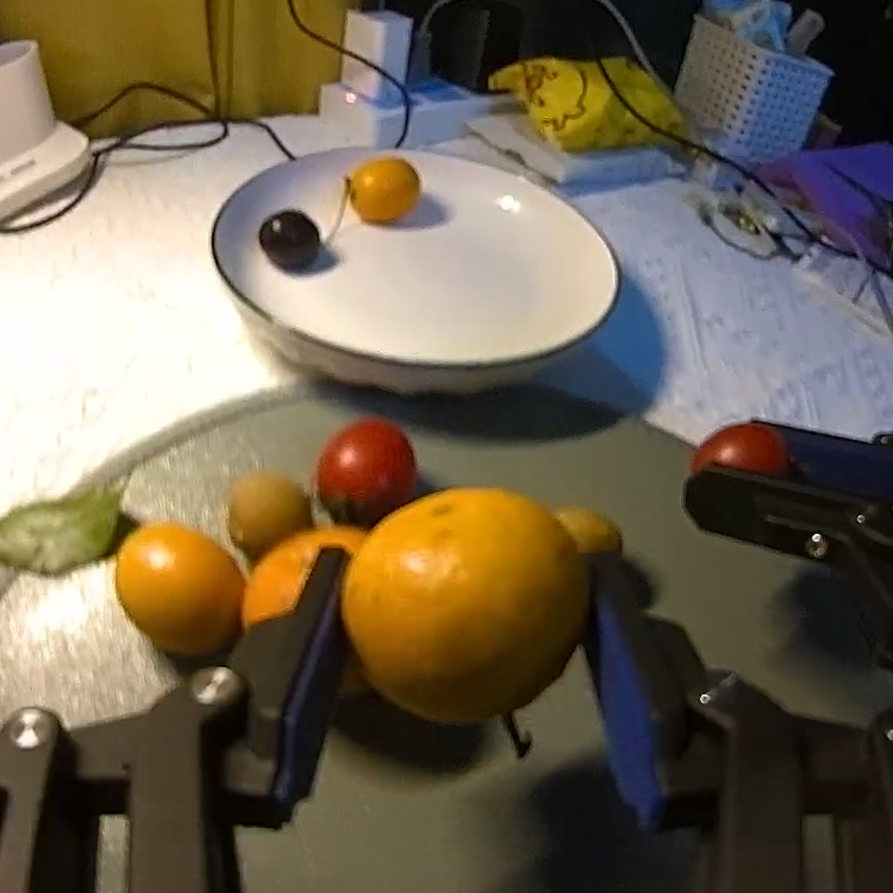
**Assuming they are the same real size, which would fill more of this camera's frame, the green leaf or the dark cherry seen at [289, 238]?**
The green leaf

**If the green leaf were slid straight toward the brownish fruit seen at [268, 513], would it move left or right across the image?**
Right

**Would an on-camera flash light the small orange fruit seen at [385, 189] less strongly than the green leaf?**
Yes

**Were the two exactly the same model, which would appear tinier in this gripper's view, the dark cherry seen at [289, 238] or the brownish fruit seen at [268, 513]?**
The dark cherry

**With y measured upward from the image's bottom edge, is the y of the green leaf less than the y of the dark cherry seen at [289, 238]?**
Yes

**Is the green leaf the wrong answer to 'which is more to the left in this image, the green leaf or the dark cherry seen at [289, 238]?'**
No

